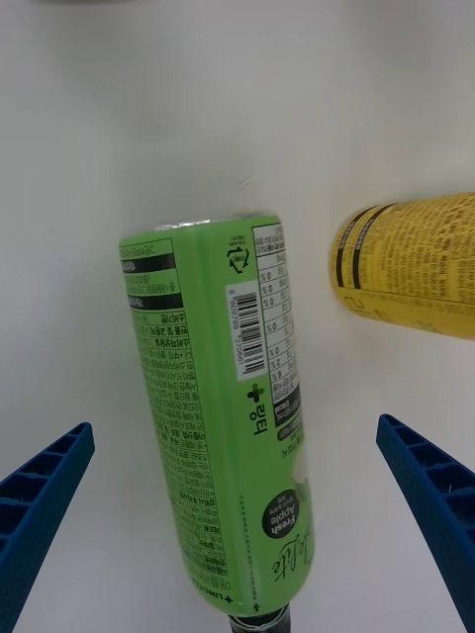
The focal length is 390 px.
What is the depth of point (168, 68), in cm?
16.9
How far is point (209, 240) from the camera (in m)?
0.123
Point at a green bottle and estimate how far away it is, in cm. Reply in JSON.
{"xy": [213, 326], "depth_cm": 12.9}
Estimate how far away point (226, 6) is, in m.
0.174
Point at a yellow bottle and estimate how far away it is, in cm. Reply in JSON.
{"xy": [423, 264], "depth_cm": 15.6}
